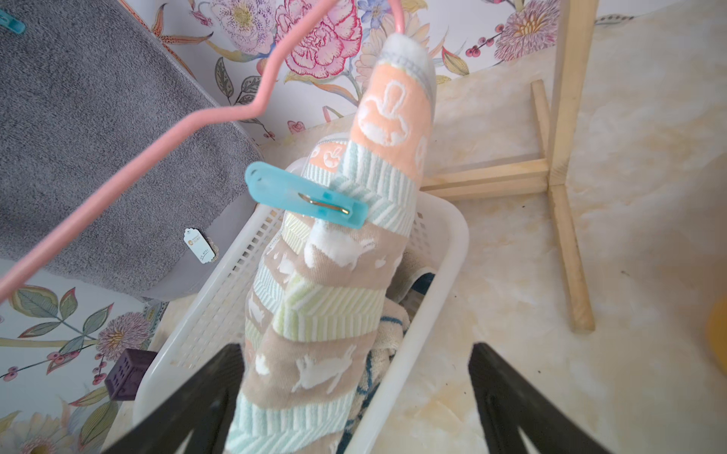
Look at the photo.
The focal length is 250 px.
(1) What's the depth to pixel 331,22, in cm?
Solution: About 37.7 cm.
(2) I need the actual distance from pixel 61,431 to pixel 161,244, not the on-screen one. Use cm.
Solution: I'd say 36.5 cm.
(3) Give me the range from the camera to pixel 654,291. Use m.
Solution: The camera is 0.200 m from pixel 654,291.
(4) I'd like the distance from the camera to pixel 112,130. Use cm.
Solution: That's 35.5 cm.
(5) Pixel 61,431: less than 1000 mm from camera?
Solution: yes
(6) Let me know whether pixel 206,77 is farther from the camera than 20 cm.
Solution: yes
